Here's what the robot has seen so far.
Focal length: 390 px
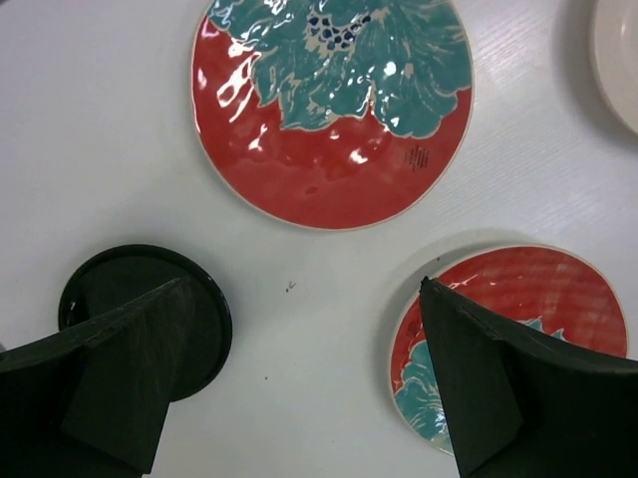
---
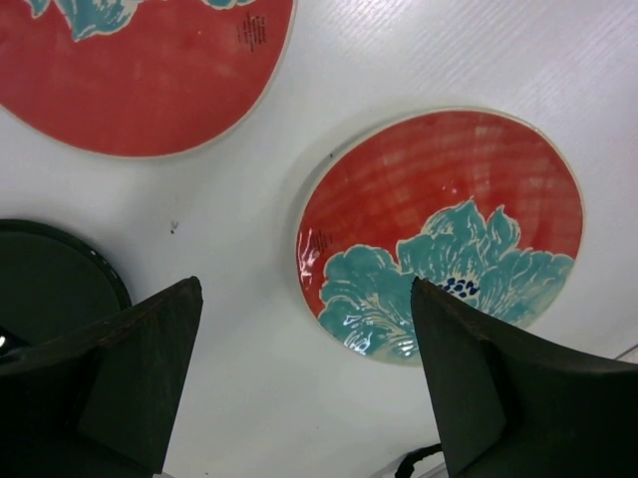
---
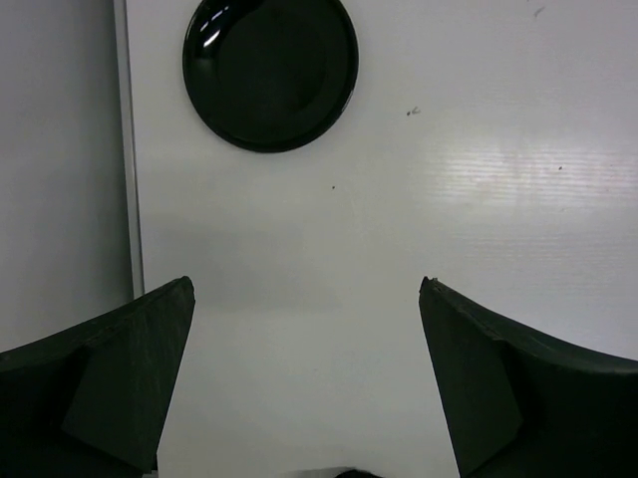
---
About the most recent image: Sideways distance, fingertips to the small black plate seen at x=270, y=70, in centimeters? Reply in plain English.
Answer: Probably 3.6 cm to the left.
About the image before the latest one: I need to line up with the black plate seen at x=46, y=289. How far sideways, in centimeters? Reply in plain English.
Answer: It's 21.8 cm to the left.
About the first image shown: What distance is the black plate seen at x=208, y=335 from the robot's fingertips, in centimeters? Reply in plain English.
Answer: Estimated at 22.5 cm.
